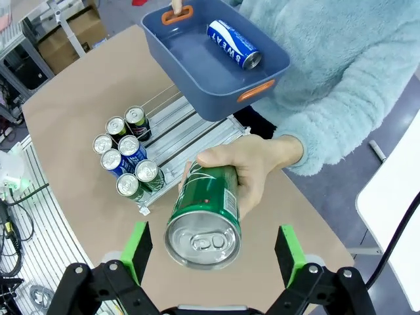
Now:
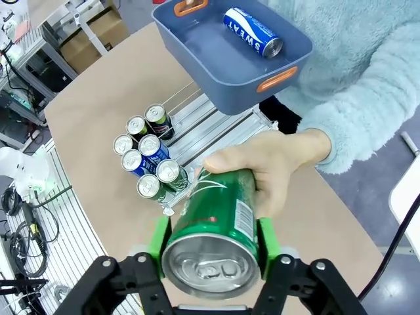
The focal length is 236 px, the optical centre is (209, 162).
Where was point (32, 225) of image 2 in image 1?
[7, 223]
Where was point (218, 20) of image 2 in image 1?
[202, 30]
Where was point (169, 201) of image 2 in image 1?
[146, 200]
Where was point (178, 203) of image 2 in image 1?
[153, 202]
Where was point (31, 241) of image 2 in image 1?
[6, 240]
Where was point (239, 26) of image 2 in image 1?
[221, 38]
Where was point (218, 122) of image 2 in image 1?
[194, 126]
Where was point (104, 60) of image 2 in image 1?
[84, 60]
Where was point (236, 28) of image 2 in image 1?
[219, 40]
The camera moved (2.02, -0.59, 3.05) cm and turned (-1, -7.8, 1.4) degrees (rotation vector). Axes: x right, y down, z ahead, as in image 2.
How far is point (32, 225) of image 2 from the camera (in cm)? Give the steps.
In image 1: (7, 223)
Lens distortion: too large to triangulate
Depth by eye ≈ 75.5 cm
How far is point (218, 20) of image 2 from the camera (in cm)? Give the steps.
In image 1: (202, 30)
Lens distortion: too large to triangulate
Depth by eye ≈ 47.4 cm
